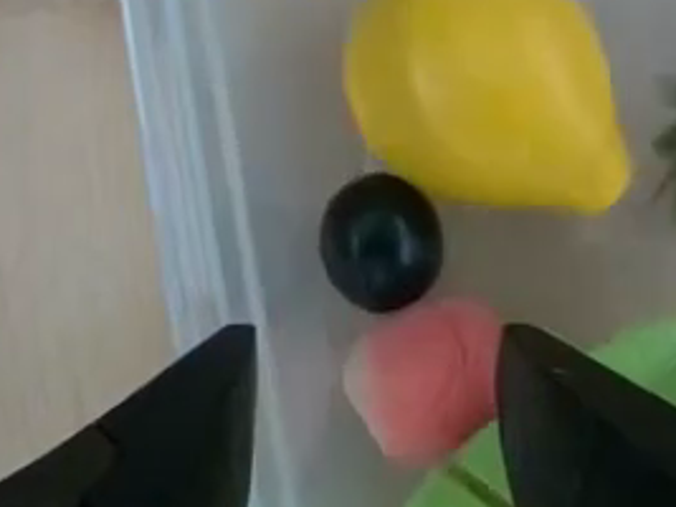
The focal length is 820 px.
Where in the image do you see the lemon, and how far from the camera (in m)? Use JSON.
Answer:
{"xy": [482, 82], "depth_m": 0.136}

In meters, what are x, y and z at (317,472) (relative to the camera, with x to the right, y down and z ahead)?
(-0.005, 0.047, 0.177)

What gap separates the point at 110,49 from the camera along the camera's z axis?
17.4cm

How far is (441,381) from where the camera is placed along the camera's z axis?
0.144 meters

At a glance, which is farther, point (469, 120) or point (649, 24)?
point (649, 24)

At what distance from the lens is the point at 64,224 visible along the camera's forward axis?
0.567ft

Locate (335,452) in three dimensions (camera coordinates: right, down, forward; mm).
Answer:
(-1, 42, 177)

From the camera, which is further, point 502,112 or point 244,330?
point 502,112

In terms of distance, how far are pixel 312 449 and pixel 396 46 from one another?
8.8 centimetres

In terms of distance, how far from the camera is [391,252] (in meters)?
0.147

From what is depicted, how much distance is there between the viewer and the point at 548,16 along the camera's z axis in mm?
137

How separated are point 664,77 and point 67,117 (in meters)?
0.131

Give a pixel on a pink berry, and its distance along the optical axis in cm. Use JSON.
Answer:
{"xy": [421, 381], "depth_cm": 14.4}

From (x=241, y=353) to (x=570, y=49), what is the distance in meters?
0.080

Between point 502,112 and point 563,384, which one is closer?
point 563,384

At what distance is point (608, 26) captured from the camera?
0.599ft

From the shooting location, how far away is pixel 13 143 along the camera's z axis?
0.172 metres

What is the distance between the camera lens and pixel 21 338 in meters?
0.172

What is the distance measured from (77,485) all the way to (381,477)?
0.395 feet
